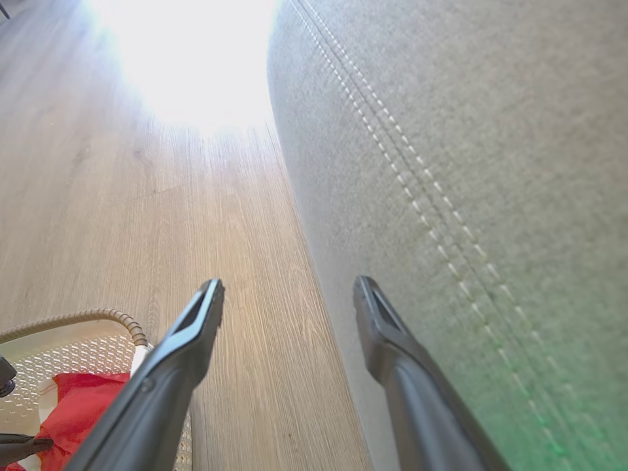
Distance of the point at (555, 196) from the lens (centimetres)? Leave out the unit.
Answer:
9.6
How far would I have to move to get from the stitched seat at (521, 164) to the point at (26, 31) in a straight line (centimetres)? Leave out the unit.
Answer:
247.9
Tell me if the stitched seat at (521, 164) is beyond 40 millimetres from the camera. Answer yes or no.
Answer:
Yes
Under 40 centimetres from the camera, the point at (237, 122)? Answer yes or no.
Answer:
No
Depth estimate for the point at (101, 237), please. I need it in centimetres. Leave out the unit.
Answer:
60.4
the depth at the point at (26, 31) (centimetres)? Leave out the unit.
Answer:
158.8
